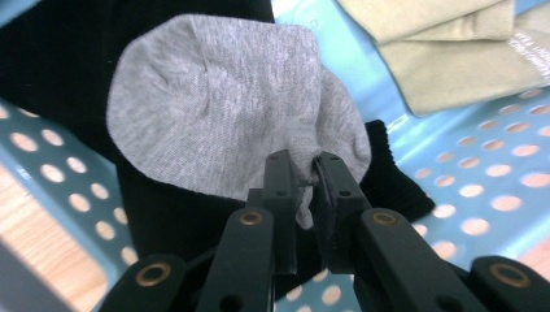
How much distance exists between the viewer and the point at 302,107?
0.12 meters

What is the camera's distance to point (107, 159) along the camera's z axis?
5.45 inches

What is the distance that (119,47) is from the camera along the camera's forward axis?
0.393 feet

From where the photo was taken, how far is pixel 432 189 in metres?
0.14

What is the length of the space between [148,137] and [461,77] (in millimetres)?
161

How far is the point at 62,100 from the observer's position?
0.12m

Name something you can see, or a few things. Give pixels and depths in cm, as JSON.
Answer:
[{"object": "black garment", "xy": [59, 59], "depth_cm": 11.1}, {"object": "grey sock", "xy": [214, 111], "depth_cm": 11.6}]

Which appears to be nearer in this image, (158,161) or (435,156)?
(158,161)

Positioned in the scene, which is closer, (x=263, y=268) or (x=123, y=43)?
(x=263, y=268)

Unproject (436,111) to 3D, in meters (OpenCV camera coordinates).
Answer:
(0.092, -0.026, 0.160)

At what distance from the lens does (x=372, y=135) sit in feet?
0.51

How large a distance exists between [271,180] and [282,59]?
58mm

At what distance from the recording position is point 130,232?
0.13 metres

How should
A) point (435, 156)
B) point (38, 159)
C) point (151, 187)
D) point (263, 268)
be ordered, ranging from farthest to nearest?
point (435, 156)
point (151, 187)
point (38, 159)
point (263, 268)

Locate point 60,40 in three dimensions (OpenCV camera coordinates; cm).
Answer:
(-8.5, -4.6, 11.1)

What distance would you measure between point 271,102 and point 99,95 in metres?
0.07

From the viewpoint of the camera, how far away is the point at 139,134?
0.11 m

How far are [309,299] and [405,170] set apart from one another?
0.296 ft
